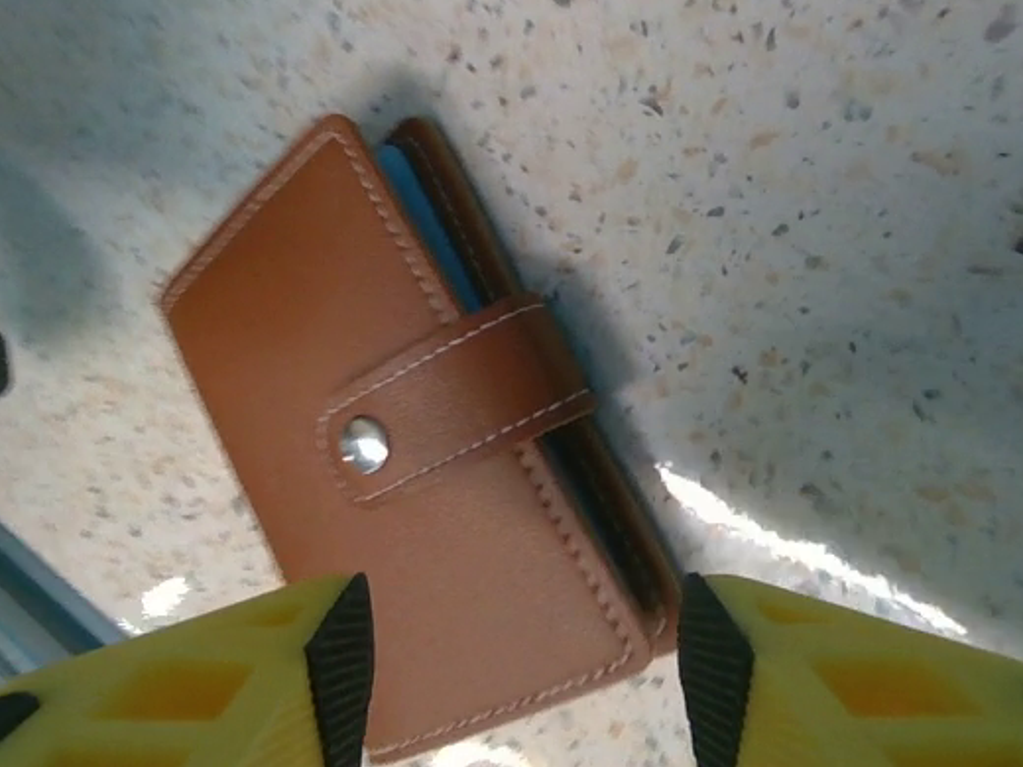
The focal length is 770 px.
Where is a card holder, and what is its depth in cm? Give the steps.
Pixel: (496, 530)
Opposite edges: (284, 157), (541, 706)
Span in the image = √((541 − 284)² + (706 − 157)²) = 606 px
True span ≈ 10.3 cm
Distance = focal length × true span / span in the image = 770 × 10.3 / 606 = 13.1 cm
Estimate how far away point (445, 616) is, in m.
0.132
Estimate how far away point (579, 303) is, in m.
0.131
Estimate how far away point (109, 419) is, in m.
0.213
